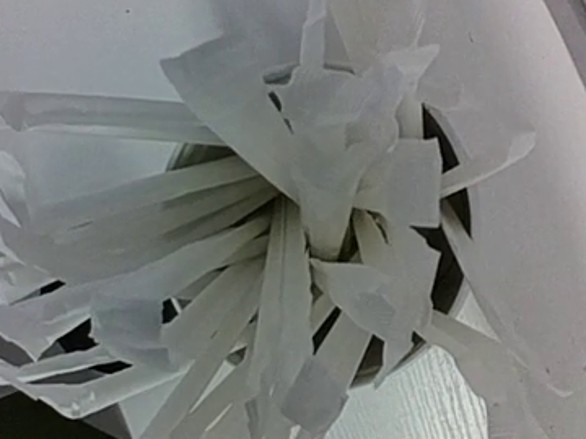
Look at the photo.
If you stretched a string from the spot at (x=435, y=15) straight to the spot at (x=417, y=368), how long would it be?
approximately 20.4 centimetres
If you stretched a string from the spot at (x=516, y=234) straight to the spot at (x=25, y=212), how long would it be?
approximately 25.2 centimetres
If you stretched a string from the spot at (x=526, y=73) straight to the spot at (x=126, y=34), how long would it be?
approximately 25.9 centimetres
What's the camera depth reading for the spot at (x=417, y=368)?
approximately 31.2 centimetres
